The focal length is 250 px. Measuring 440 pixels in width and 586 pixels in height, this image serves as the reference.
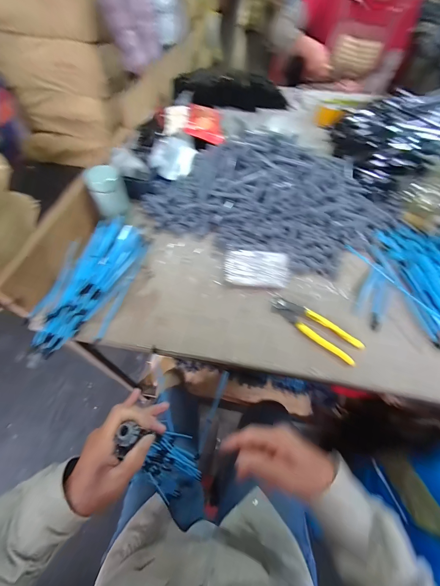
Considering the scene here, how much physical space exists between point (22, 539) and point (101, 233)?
1.420ft

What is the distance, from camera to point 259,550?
388 millimetres

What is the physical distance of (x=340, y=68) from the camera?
1.094m

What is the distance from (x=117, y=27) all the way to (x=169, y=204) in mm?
1275

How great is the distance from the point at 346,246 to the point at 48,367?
4.061ft

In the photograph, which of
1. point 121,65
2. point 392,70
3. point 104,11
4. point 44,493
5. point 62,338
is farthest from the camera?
point 121,65

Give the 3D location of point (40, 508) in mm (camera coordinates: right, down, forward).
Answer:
(-181, 218, 251)

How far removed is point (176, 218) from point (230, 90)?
584 millimetres

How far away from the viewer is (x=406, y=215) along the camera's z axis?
0.589 metres

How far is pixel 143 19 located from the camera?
1202mm

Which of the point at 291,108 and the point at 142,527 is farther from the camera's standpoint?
the point at 291,108

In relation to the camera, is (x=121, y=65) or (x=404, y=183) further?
(x=121, y=65)

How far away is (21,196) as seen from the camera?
1317 mm

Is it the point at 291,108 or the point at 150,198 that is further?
the point at 291,108

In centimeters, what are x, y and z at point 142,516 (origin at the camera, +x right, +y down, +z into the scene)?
(-13.6, 39.2, 43.7)

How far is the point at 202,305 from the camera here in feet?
1.651

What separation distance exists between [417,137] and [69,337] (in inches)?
34.78

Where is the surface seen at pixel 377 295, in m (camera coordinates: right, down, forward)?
(0.307, 0.006, 0.484)

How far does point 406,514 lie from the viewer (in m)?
0.498

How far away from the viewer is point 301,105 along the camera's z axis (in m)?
0.958

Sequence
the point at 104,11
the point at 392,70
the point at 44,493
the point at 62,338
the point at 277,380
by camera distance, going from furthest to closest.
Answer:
the point at 104,11 → the point at 392,70 → the point at 277,380 → the point at 62,338 → the point at 44,493

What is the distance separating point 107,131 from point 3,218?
106.8cm

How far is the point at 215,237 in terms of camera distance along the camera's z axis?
0.565 m
